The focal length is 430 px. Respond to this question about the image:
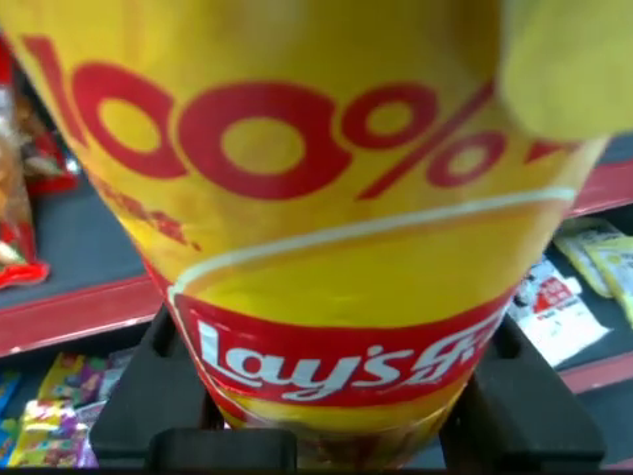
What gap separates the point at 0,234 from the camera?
1.072 feet

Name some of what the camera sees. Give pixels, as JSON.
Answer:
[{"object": "yellow chip can", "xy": [315, 226]}]

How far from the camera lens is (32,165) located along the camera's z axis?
42.8 cm

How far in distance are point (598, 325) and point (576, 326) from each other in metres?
0.037

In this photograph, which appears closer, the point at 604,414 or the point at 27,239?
the point at 27,239

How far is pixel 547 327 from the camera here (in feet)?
2.309

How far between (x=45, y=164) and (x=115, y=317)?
218 mm

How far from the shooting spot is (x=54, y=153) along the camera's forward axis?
442 mm

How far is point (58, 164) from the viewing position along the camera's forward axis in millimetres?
443

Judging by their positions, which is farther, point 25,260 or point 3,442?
point 3,442

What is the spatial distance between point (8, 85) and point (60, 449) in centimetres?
52.5

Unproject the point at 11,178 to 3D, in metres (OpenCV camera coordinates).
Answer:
(-0.271, -0.052, 0.362)

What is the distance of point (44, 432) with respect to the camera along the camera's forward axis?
63.8cm

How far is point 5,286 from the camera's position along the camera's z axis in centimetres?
32.7

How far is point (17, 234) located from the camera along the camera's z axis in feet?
1.114

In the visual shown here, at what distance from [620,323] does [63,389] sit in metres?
0.935

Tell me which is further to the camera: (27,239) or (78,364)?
(78,364)

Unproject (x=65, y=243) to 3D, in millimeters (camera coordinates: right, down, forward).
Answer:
(-223, 5, 366)
